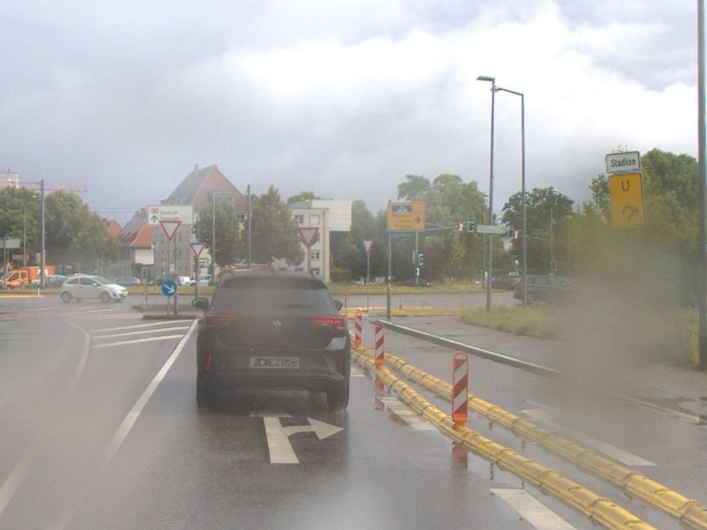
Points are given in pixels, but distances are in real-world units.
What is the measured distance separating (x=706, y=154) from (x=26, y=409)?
12.5 m

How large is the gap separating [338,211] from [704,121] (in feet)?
86.5

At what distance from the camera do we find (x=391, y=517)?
414 inches

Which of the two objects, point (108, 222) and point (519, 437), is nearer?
point (519, 437)

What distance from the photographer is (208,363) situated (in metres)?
11.3

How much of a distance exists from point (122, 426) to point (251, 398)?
60.9 inches

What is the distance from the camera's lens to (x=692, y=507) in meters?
7.13

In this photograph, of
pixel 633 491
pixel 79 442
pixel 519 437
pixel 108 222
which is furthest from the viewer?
pixel 108 222

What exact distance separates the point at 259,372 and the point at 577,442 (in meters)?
3.42

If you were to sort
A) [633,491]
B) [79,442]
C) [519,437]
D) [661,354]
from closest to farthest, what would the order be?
[633,491] → [79,442] → [519,437] → [661,354]

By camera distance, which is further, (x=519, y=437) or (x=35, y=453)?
(x=519, y=437)

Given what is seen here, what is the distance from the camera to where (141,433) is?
36.8 ft

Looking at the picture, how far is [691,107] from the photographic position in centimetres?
1875

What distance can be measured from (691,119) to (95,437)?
1279 centimetres

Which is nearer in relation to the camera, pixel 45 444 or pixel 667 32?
pixel 45 444

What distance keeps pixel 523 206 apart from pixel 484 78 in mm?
19568

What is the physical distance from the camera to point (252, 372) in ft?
37.3

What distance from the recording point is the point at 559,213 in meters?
19.4

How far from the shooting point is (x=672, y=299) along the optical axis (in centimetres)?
4073

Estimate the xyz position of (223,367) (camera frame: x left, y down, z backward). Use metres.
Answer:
(1.41, 1.06, -11.49)

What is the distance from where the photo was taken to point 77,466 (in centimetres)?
835

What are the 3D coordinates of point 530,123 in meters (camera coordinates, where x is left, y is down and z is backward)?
(-3.12, -2.39, -19.28)

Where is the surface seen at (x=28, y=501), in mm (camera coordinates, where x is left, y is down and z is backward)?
(2166, 1508, -6950)
